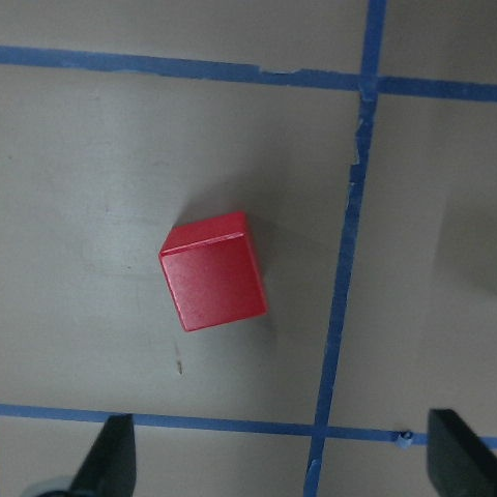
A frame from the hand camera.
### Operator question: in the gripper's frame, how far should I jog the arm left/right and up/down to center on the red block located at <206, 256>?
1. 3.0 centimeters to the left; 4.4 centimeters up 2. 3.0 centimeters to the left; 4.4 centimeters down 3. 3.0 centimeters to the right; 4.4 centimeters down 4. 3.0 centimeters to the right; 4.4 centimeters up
1

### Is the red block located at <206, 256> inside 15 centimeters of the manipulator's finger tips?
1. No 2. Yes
2

